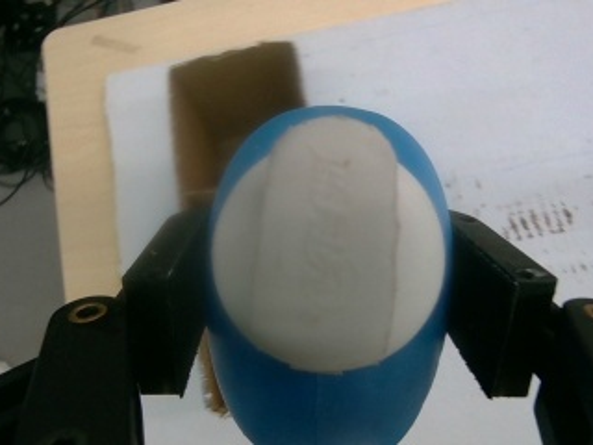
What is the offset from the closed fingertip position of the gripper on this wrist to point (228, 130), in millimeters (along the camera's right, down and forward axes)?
(-73, -99, 284)

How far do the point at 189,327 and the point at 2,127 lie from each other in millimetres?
1462

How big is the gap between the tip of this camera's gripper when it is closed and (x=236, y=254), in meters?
0.042

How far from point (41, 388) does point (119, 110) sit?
0.497 m

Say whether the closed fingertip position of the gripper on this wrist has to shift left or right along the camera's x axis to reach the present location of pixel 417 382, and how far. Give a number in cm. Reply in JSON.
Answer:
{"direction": "right", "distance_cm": 2.1}

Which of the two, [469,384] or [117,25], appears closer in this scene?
[469,384]

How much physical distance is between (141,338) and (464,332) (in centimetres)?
6.8

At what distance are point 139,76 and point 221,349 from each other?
1.602 ft

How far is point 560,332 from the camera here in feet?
0.235

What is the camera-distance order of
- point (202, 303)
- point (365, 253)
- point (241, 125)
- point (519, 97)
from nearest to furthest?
point (365, 253) < point (202, 303) < point (241, 125) < point (519, 97)

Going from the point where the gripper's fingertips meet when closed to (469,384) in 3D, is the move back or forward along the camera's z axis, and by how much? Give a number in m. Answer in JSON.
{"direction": "forward", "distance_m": 0.298}

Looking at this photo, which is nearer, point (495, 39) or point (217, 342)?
point (217, 342)

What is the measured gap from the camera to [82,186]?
48.7 cm

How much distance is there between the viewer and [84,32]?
20.28 inches

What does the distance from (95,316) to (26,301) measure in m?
1.326

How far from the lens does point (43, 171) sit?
1180 millimetres

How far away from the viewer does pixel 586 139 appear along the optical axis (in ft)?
1.440

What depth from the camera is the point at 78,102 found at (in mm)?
500

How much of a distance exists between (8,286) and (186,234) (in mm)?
1363

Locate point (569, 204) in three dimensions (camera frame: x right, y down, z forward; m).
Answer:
(0.286, -0.018, 0.431)

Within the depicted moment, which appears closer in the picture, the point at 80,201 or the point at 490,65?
the point at 490,65

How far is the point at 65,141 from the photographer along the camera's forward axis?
0.496 meters

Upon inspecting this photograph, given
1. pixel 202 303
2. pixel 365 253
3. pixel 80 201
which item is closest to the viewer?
pixel 365 253

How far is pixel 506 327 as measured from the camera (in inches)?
2.97

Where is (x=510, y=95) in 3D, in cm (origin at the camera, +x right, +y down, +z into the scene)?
(23.5, -14.0, 45.1)

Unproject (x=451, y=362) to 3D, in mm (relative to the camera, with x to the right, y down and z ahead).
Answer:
(157, 143, 415)

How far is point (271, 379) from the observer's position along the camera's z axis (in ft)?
0.261
